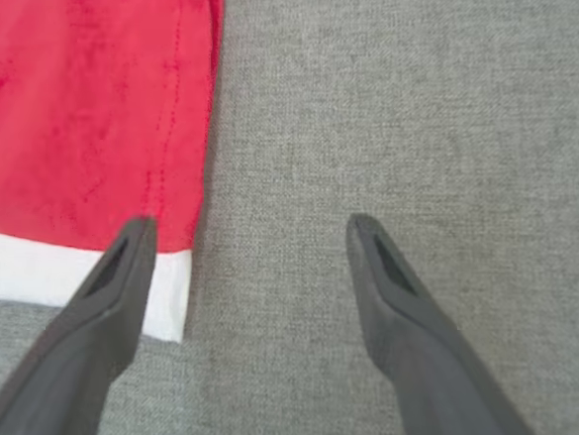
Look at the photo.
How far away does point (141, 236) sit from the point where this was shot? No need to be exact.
9 centimetres
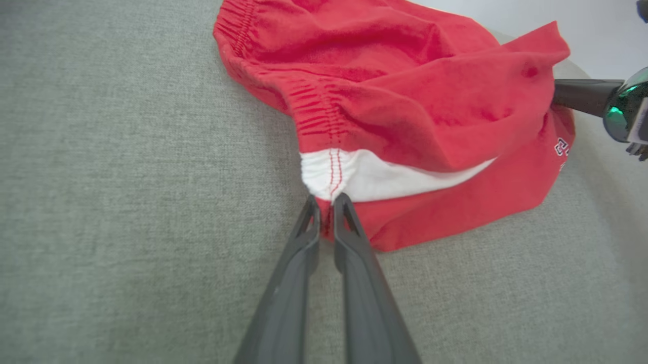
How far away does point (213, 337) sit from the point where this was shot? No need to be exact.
9 centimetres
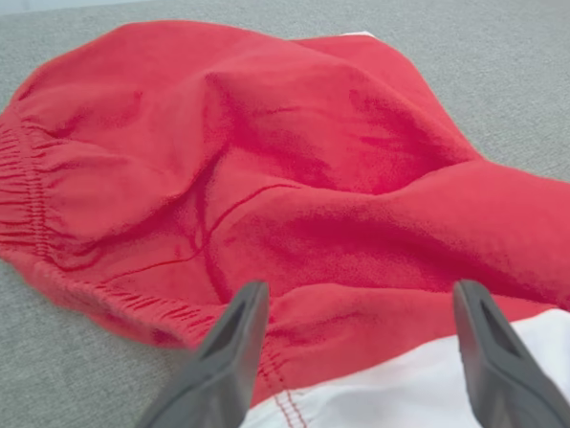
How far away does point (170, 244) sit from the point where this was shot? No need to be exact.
19 centimetres
